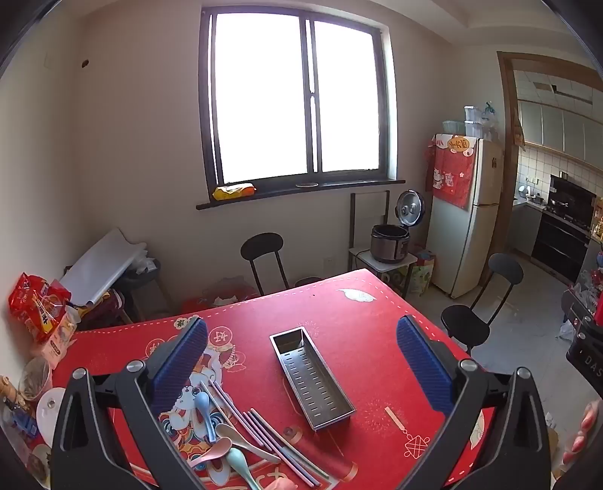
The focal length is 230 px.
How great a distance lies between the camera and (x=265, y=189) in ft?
4.737

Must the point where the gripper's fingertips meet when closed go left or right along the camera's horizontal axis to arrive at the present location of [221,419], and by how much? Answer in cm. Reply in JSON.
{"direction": "left", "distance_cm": 17.1}

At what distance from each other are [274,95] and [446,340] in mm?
1583

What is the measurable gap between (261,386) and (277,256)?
0.869 metres

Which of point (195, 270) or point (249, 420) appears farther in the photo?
point (195, 270)

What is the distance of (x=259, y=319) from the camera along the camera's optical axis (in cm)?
69.7

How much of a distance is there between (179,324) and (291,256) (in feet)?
3.397

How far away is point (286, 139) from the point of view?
1.431 metres

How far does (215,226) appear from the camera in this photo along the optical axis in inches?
52.77

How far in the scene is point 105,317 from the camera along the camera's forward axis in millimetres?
705

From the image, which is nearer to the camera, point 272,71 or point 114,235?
point 114,235

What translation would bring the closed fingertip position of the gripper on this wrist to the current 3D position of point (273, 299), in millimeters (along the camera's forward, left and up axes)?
(659, 89, -133)

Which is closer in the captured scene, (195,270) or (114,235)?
(114,235)

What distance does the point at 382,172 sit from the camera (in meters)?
1.808

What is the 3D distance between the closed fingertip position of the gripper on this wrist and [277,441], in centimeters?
41.3

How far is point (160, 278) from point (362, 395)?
1.337 m

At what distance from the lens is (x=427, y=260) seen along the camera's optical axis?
1.767 meters

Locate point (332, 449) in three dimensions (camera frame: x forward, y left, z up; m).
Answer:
(0.327, -0.065, -0.389)

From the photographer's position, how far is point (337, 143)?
62.09 inches

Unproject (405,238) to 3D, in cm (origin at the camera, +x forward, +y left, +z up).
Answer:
(144.0, -70.7, 8.5)

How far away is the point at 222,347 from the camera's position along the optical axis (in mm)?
591

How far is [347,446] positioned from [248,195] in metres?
1.295

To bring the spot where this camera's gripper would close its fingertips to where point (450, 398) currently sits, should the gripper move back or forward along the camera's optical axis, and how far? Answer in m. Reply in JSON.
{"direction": "back", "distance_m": 0.071}

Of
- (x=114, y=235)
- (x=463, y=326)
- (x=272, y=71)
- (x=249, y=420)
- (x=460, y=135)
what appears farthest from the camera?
(x=460, y=135)

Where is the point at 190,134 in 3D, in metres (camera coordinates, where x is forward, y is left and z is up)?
(1.089, 0.617, 0.657)

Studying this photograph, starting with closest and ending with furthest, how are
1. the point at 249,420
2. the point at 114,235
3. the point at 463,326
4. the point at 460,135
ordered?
the point at 249,420, the point at 463,326, the point at 114,235, the point at 460,135

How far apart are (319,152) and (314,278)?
92.8 cm
